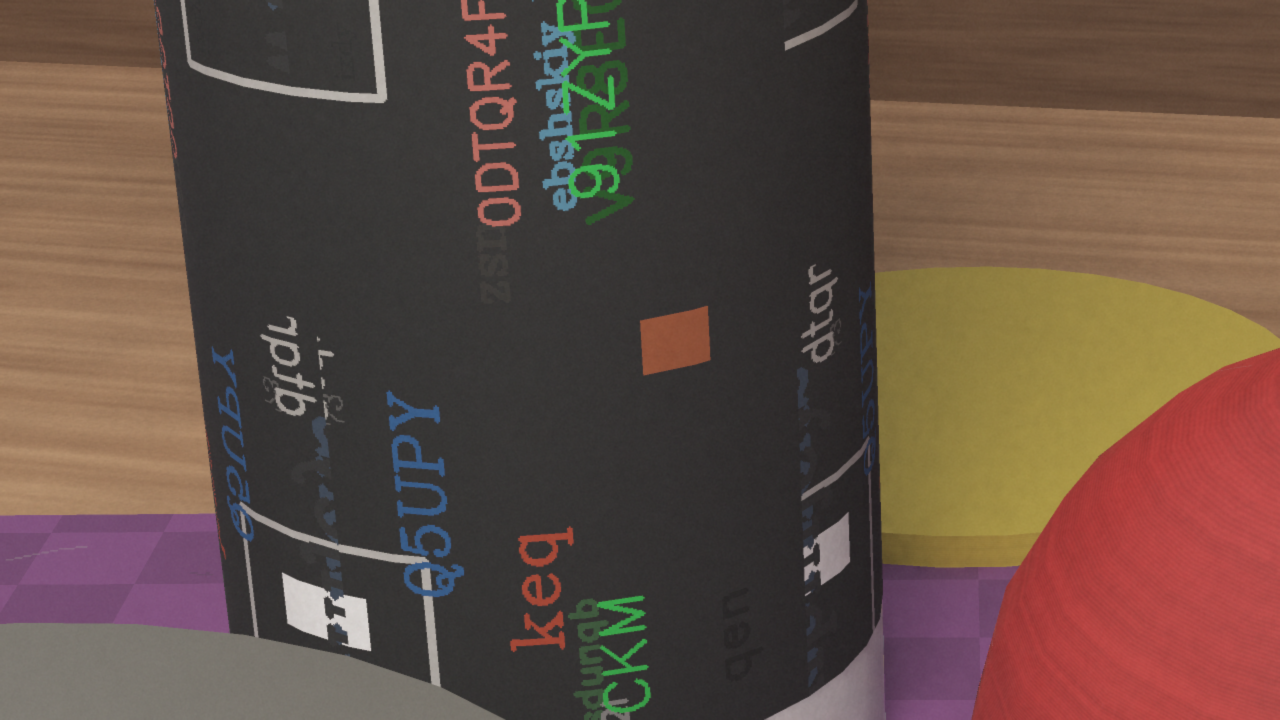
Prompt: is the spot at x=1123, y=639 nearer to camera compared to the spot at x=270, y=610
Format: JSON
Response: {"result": true}

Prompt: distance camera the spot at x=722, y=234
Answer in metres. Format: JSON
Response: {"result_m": 0.259}

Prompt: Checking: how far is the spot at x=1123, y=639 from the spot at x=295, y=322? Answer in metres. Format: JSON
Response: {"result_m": 0.092}

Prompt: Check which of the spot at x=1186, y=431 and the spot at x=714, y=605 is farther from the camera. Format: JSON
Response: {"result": "spot at x=714, y=605"}

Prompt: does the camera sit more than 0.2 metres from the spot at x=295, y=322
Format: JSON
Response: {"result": true}

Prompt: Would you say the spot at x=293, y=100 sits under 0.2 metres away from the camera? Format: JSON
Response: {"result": false}

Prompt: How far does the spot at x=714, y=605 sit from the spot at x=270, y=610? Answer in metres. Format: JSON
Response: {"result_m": 0.043}

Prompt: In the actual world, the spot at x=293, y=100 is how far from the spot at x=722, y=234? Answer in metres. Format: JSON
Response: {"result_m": 0.039}

